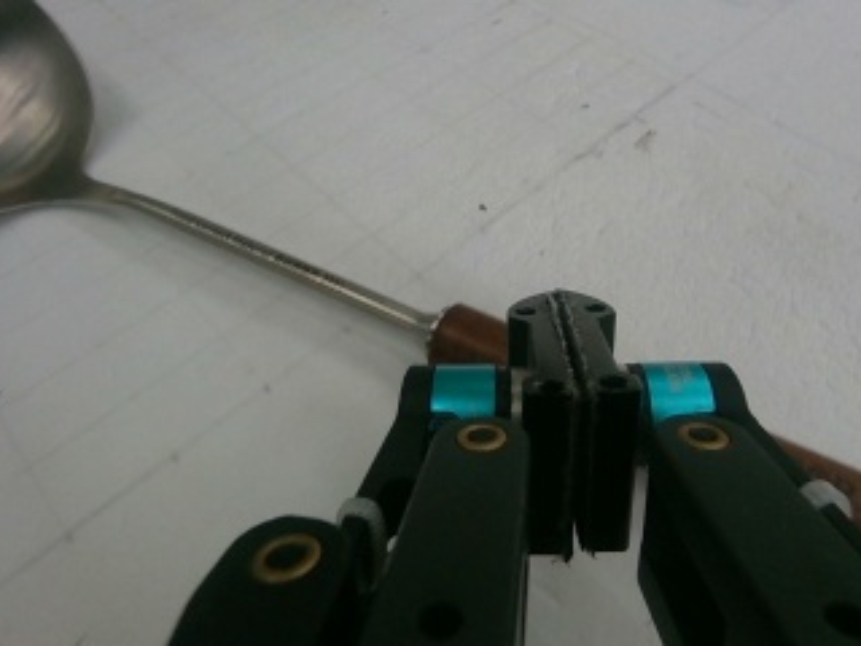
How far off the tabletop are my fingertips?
I'd estimate 1.0 in.
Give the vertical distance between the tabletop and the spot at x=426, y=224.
Its height is 0.0 in.
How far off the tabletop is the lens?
It's 4.8 in up.
